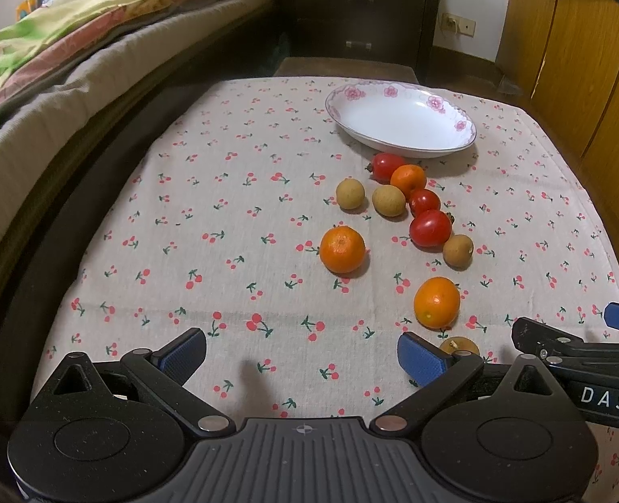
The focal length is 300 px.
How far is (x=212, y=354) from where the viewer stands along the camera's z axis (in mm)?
188

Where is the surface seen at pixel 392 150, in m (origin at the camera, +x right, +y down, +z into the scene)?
(0.083, -0.102, 0.285)

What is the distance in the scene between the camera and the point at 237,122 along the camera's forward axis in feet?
1.189

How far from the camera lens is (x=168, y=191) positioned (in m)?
0.277

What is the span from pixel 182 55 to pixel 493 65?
4.936 ft

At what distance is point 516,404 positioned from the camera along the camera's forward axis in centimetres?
5.6

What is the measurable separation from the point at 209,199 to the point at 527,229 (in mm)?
324

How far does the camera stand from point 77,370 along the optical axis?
70 mm

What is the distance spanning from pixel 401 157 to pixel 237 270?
0.189 m

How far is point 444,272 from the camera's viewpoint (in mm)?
228

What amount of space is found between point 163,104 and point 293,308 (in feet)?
1.090

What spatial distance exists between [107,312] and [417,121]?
0.406m

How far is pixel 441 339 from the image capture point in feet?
0.629

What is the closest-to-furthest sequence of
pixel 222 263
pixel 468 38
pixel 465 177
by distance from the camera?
pixel 222 263 → pixel 465 177 → pixel 468 38

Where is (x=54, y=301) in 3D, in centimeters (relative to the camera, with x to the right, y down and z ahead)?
(-22.7, 4.1, 19.4)

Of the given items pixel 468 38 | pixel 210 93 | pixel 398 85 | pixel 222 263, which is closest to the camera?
pixel 222 263

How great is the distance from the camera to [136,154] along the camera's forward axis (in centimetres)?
30.4

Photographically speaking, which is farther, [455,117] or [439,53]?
[439,53]

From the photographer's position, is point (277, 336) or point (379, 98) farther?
point (379, 98)

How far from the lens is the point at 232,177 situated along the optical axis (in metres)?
0.292

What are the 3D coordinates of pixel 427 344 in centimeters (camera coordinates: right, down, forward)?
(5.1, 4.0, 11.8)

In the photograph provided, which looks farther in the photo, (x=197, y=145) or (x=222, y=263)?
(x=197, y=145)

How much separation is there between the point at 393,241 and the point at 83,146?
322mm
